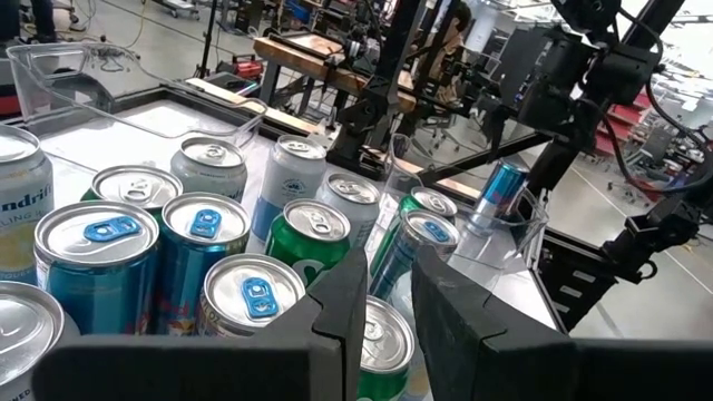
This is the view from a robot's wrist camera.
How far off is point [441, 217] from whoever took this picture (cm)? 35.4 centimeters
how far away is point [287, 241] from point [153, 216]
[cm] 9.1 centimeters
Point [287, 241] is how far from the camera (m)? 0.270 meters
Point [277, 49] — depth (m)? 1.751 meters
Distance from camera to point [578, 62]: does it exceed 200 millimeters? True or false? True
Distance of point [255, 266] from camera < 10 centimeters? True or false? False
